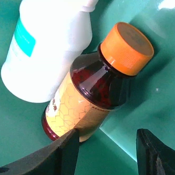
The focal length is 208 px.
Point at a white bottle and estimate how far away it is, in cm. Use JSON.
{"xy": [47, 49], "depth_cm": 12.2}
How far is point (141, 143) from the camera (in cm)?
12.1
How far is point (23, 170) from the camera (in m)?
0.072
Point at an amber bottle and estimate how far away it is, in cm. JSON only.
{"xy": [89, 94], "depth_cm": 12.5}
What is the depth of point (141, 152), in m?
0.124
